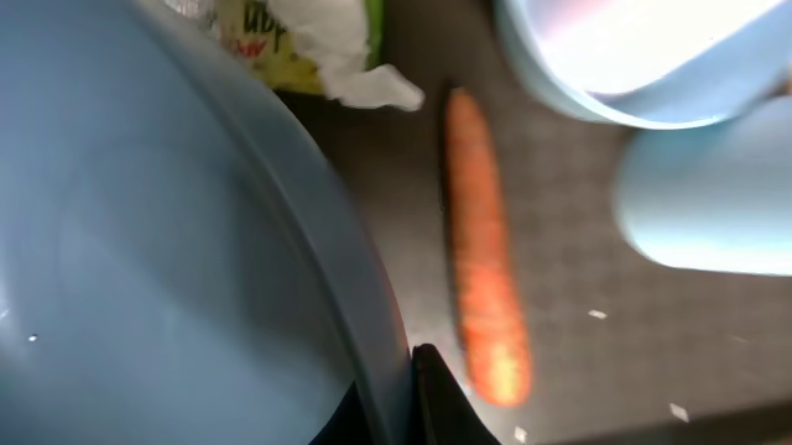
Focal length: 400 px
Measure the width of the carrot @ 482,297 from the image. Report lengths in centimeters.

About 2.5 centimeters

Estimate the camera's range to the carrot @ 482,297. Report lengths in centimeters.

About 16.1 centimeters

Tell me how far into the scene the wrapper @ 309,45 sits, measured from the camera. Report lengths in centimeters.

About 16.1 centimeters

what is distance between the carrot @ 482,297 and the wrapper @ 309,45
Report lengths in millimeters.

About 123 millimeters

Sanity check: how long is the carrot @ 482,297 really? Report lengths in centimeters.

About 13.9 centimeters

